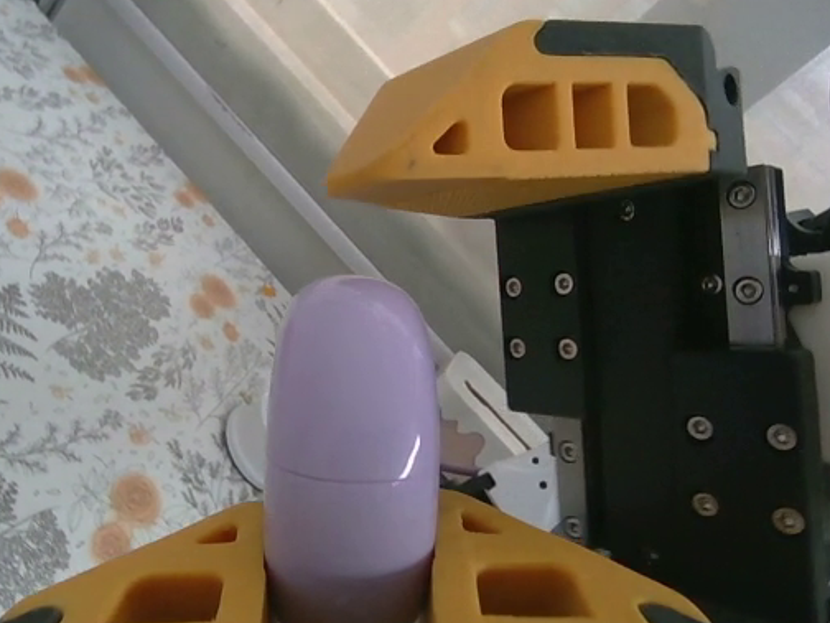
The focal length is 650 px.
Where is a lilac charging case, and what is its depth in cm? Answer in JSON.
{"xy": [353, 411], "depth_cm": 6.9}
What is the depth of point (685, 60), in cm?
11.0
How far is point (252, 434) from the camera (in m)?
0.560
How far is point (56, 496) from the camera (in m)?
0.410
